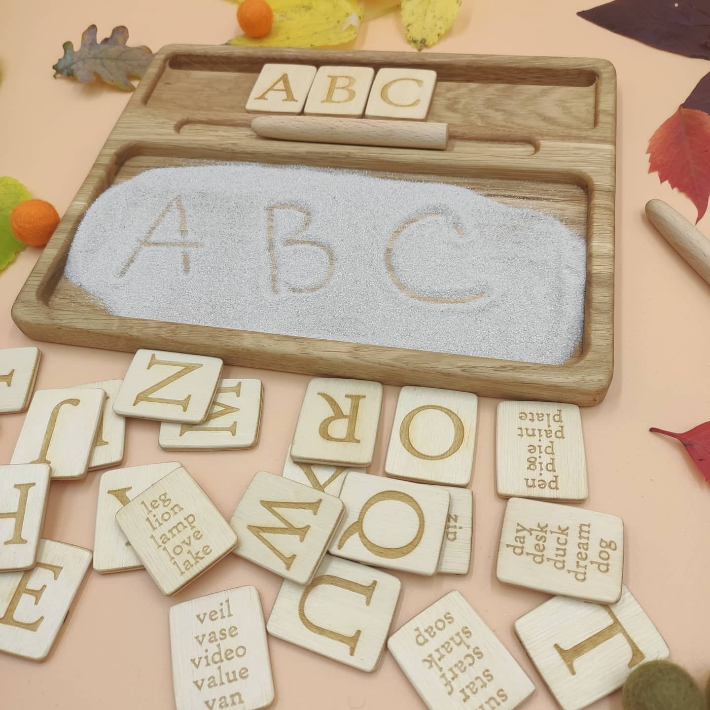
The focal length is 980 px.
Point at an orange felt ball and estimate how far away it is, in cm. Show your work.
Location: (33, 222)
Opposite edges: (10, 225), (58, 218)
Size in the image = √((58 - 10)² + (225 - 218)²) = 49 px
True size ≈ 2.6 cm
Depth = focal length · true size / size in the image = 980 · 2.6 / 49 = 52.0 cm
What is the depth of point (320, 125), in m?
0.518
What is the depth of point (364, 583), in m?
0.402
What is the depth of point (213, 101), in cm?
56.7
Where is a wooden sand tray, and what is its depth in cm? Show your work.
Location: (485, 156)
Opposite edges: (63, 220), (613, 190)
Size in the image = √((613 - 63)² + (220 - 190)²) = 551 px
True size ≈ 28.6 cm
Depth = focal length · true size / size in the image = 980 · 28.6 / 551 = 50.9 cm
